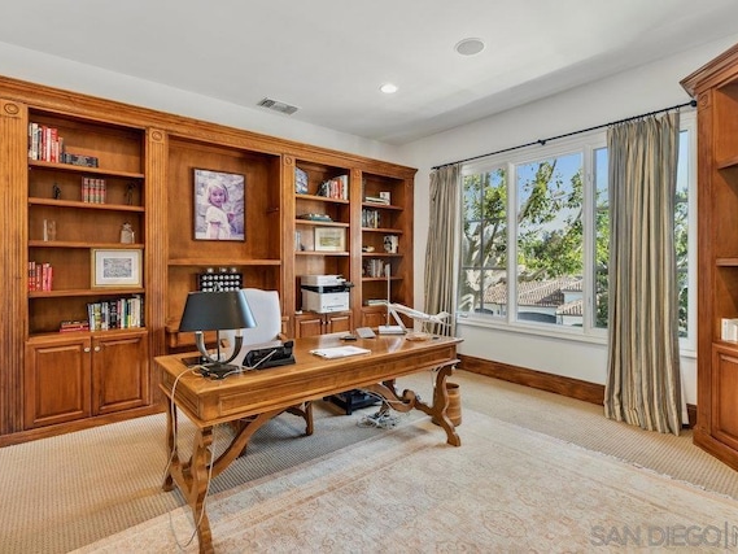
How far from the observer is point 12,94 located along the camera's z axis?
110 inches

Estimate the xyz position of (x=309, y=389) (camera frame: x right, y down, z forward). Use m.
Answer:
(-0.30, 0.58, 2.10)

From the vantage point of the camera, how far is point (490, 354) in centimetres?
452

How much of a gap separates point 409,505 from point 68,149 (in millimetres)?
3563

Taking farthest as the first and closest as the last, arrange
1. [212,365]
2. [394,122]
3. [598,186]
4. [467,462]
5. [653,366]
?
[394,122], [598,186], [653,366], [467,462], [212,365]

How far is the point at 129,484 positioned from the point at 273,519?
3.07ft

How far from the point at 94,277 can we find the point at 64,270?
0.84 feet

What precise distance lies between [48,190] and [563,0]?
3874 mm

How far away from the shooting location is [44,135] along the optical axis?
9.92 ft

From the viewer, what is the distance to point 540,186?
4115 millimetres

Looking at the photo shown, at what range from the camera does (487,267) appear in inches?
182

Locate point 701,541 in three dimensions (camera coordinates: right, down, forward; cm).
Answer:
(147, 117, 179)

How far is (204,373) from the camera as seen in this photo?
1.96m

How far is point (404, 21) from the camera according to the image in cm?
271

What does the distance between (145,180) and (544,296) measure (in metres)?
3.79

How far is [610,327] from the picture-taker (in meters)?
3.36

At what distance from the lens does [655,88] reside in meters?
3.23

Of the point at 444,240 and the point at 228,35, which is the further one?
the point at 444,240

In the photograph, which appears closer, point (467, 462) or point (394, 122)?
point (467, 462)

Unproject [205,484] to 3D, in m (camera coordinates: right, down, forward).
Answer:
(-0.73, 0.93, 1.85)

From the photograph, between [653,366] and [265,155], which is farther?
[265,155]

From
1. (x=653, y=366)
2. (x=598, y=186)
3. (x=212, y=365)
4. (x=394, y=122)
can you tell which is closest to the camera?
(x=212, y=365)

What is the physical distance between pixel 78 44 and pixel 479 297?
14.0 ft
